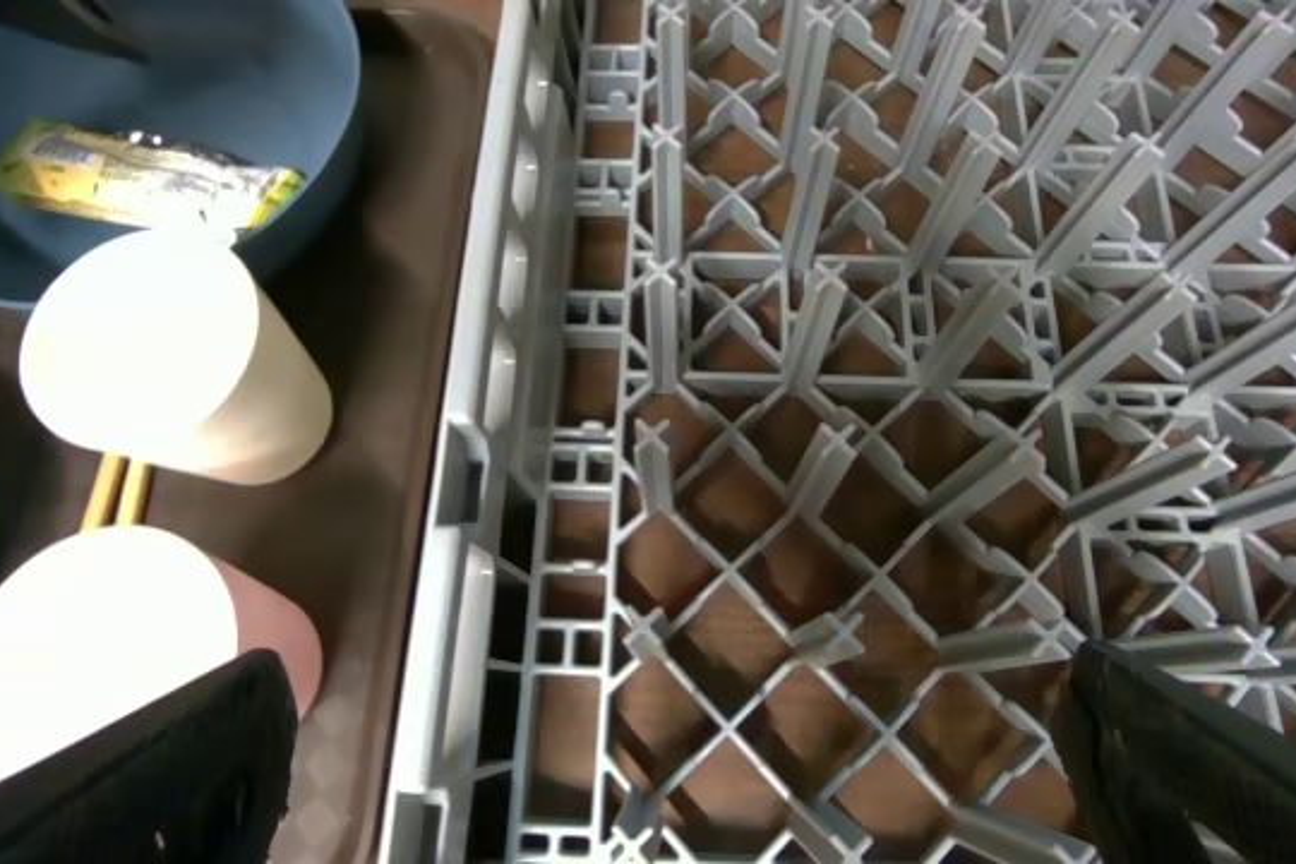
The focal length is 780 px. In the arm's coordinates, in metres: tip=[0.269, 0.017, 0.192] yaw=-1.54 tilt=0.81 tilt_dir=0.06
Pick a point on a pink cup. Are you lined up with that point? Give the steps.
Pink cup: at (104, 661)
Where the gripper would land if lowered vertically: (681, 729)
Error right in the picture ≈ -0.156 m
Error up in the picture ≈ 0.015 m
Picture right, in the arm's axes = (cos(yaw), sin(yaw)) = (cos(-1.54), sin(-1.54)) = (0.031, -1.000)
Picture up, in the arm's axes = (-sin(yaw), cos(yaw)) = (1.000, 0.031)
Move = error right · picture right + error up · picture up = -0.156 · (0.031, -1.000) + 0.015 · (1.000, 0.031) = (0.010, 0.156) m
Target = tip + move = (0.269, 0.017) + (0.010, 0.156) = (0.279, 0.173) m
Distance to move = √(0.010² + 0.156²) = 0.156 m
Lined up (within 0.02 m)? 0.156 ≥ 0.02, so no
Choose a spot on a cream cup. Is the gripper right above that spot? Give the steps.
Cream cup: at (166, 361)
Where the gripper would land if lowered vertically: (681, 729)
Error right in the picture ≈ -0.158 m
Error up in the picture ≈ 0.105 m
Picture right, in the arm's axes = (cos(yaw), sin(yaw)) = (cos(-1.54), sin(-1.54)) = (0.031, -1.000)
Picture up, in the arm's axes = (-sin(yaw), cos(yaw)) = (1.000, 0.031)
Move = error right · picture right + error up · picture up = -0.158 · (0.031, -1.000) + 0.105 · (1.000, 0.031) = (0.100, 0.161) m
Target = tip + move = (0.269, 0.017) + (0.100, 0.161) = (0.369, 0.178) m
Distance to move = √(0.100² + 0.161²) = 0.190 m
Lined up (within 0.02 m)? 0.190 ≥ 0.02, so no
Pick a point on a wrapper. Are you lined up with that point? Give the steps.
Wrapper: at (142, 176)
Where the gripper would land if lowered vertically: (681, 729)
Error right in the picture ≈ -0.225 m
Error up in the picture ≈ 0.215 m
Picture right, in the arm's axes = (cos(yaw), sin(yaw)) = (cos(-1.54), sin(-1.54)) = (0.031, -1.000)
Picture up, in the arm's axes = (-sin(yaw), cos(yaw)) = (1.000, 0.031)
Move = error right · picture right + error up · picture up = -0.225 · (0.031, -1.000) + 0.215 · (1.000, 0.031) = (0.208, 0.232) m
Target = tip + move = (0.269, 0.017) + (0.208, 0.232) = (0.477, 0.249) m
Distance to move = √(0.208² + 0.232²) = 0.312 m
Lined up (within 0.02 m)? 0.312 ≥ 0.02, so no
